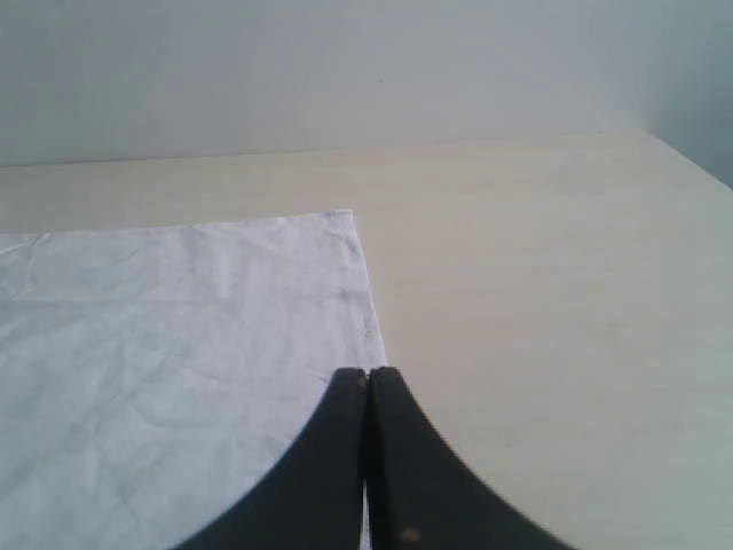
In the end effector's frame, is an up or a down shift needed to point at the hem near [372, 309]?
down

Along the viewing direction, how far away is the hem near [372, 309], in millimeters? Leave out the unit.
422

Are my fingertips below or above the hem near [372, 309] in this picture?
below

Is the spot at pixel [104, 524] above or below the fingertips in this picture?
below

